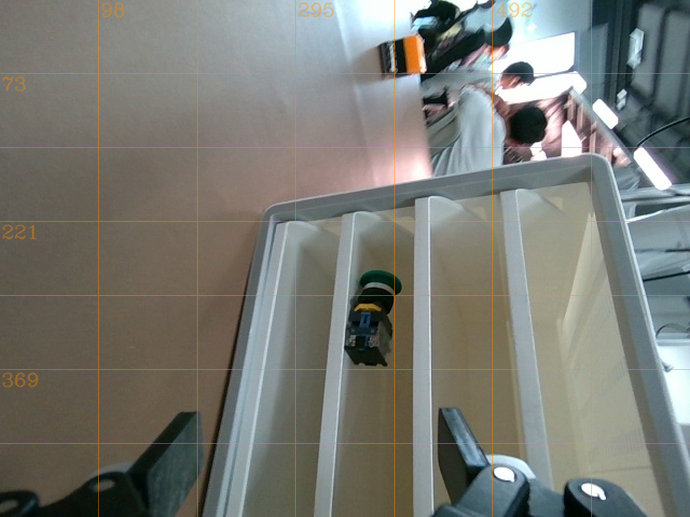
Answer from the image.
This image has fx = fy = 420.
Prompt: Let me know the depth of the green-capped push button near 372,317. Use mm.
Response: 339mm

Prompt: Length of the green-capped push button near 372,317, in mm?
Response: 83mm

